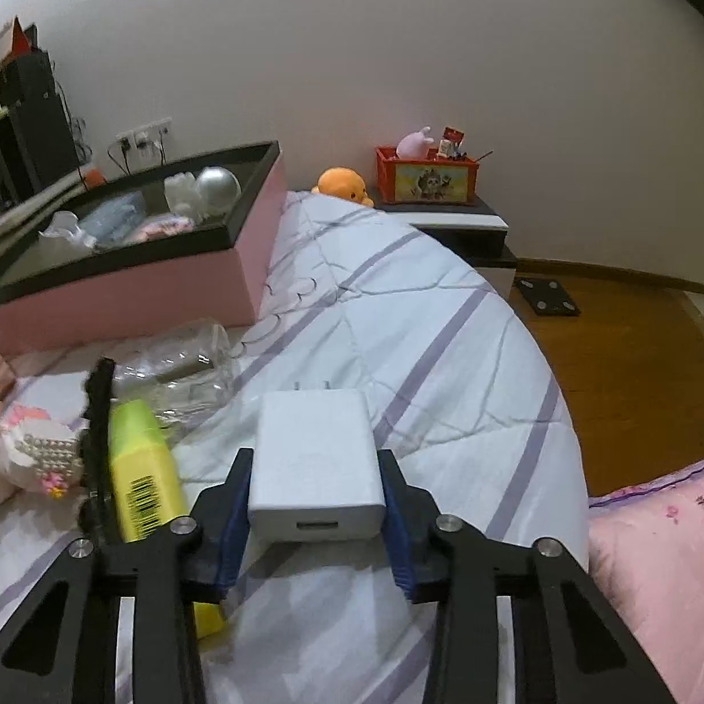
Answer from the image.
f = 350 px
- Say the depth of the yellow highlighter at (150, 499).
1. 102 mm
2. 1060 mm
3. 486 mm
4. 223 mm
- 1
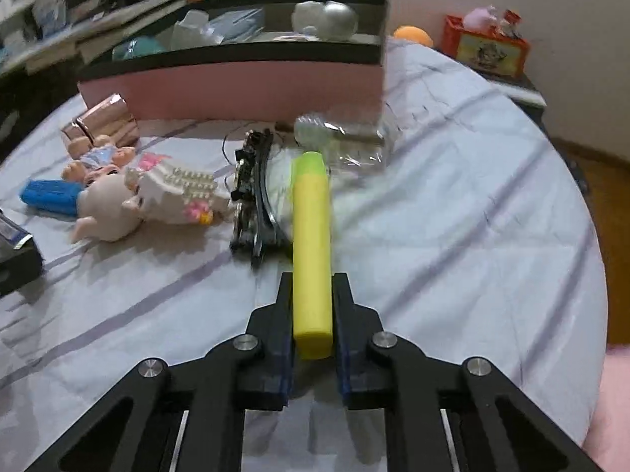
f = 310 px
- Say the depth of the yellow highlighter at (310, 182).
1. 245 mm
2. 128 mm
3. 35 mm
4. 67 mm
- 2
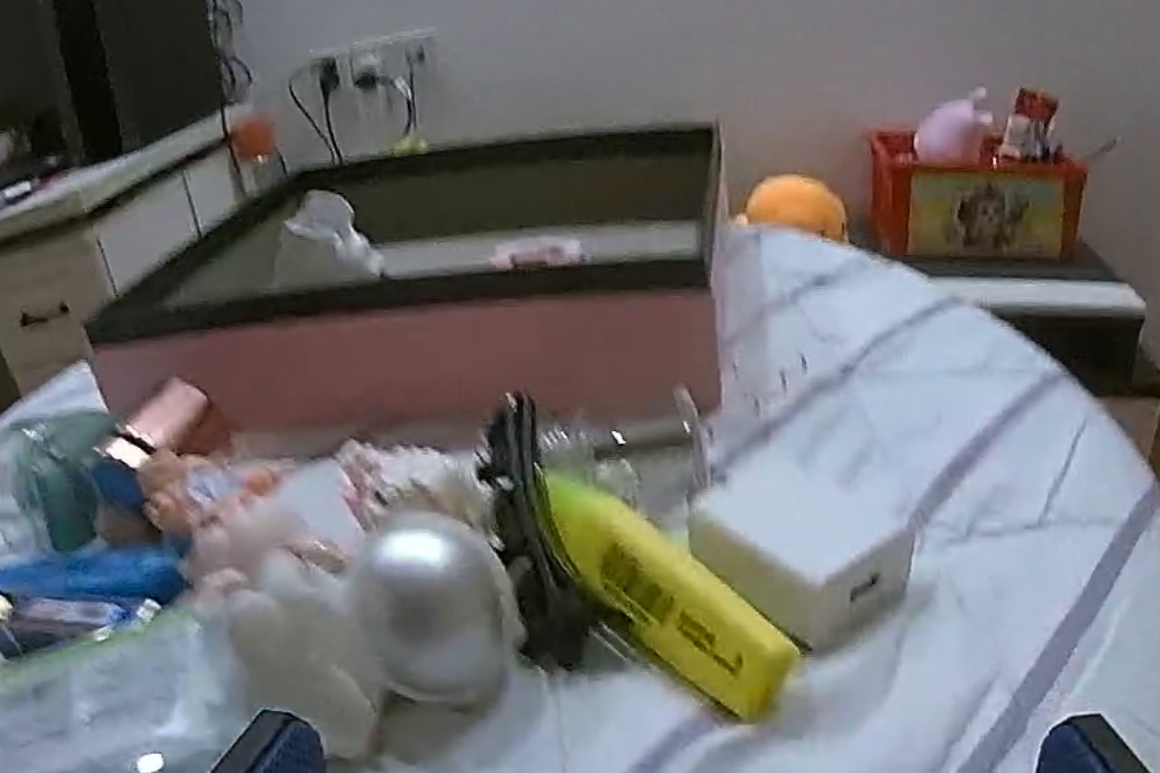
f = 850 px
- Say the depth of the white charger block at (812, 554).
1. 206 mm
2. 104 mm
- 1
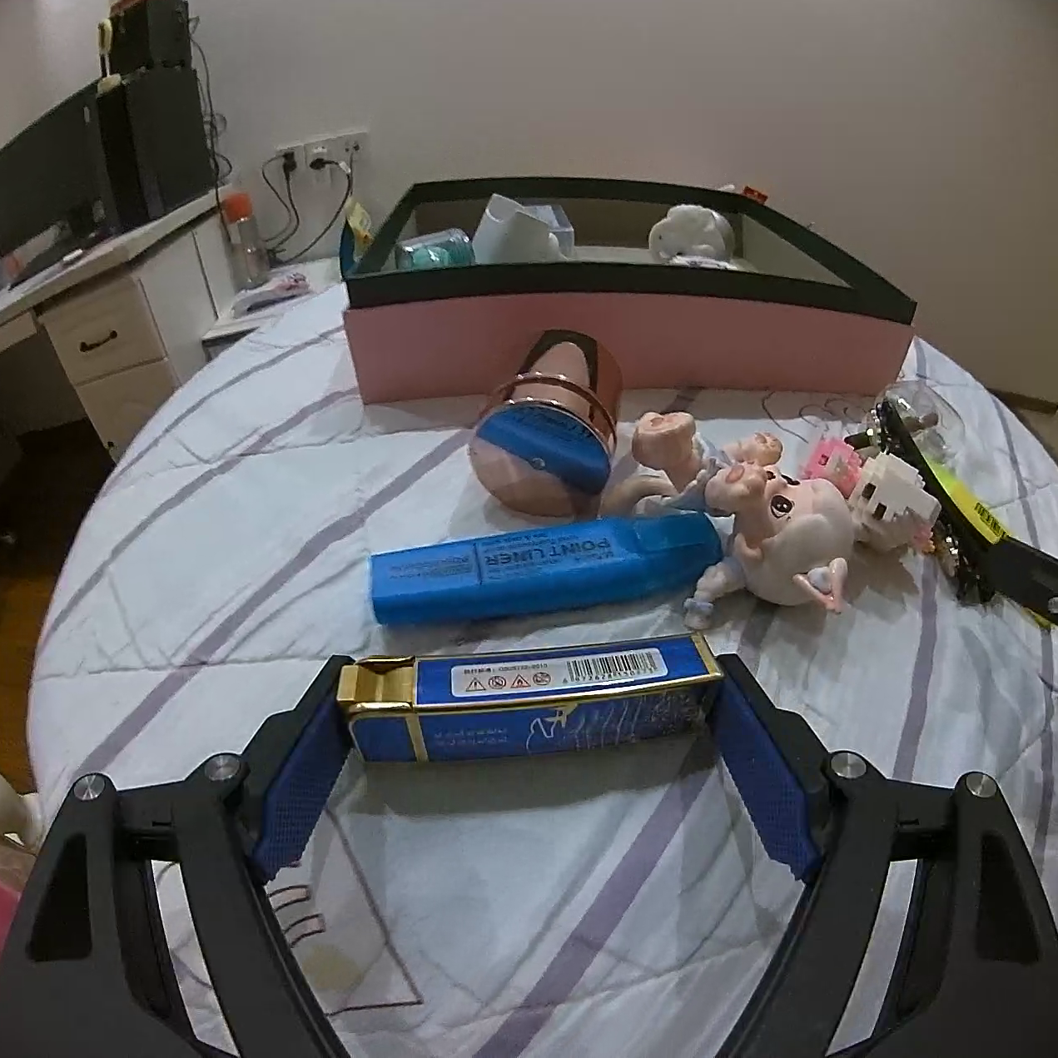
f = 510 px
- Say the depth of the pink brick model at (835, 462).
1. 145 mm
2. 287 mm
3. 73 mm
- 1
